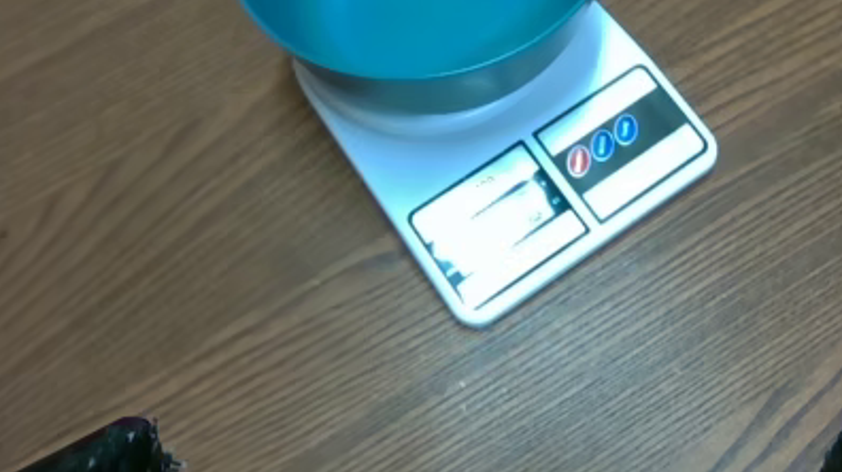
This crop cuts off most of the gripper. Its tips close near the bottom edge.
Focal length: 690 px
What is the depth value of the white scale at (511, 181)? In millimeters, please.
330 millimetres
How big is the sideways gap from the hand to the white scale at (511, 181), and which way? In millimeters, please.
right: 5 millimetres
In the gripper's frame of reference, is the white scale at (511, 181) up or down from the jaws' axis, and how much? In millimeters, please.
down: 59 millimetres
